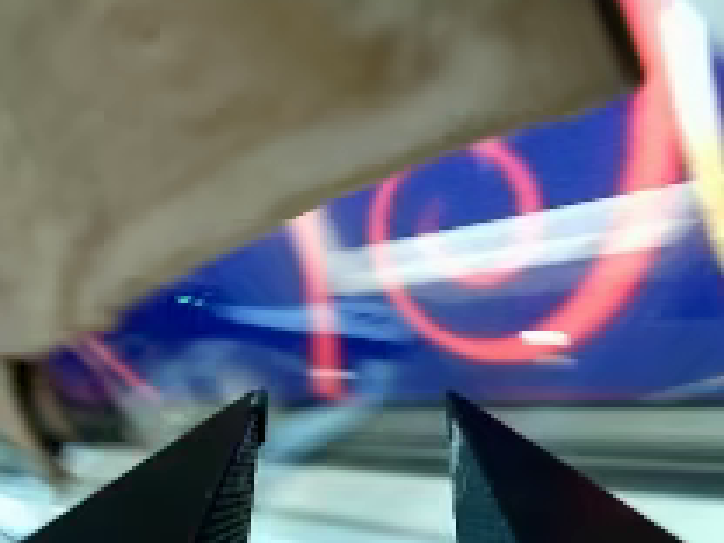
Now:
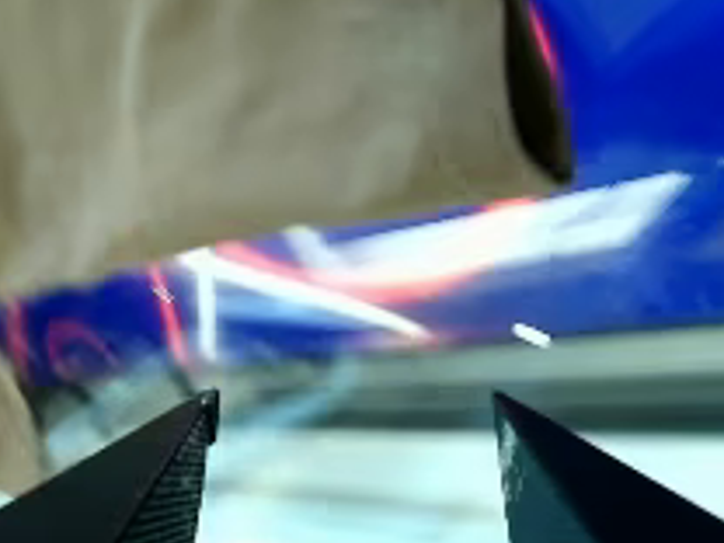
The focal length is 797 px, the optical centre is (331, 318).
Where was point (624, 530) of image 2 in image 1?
on the gripper
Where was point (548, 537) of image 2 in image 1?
on the gripper
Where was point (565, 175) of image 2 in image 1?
moved
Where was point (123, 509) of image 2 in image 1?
on the gripper
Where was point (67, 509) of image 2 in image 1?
on the gripper
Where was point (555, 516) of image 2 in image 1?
on the gripper
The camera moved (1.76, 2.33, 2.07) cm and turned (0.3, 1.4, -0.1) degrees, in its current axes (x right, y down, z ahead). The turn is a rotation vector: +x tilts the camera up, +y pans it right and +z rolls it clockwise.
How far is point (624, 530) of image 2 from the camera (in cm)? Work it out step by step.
Match in image 1: it moves with the camera, so can't triangulate
Depth by eye ≈ 10.7 cm
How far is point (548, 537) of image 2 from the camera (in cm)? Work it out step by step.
Match in image 1: it moves with the camera, so can't triangulate
Depth by eye ≈ 13.3 cm
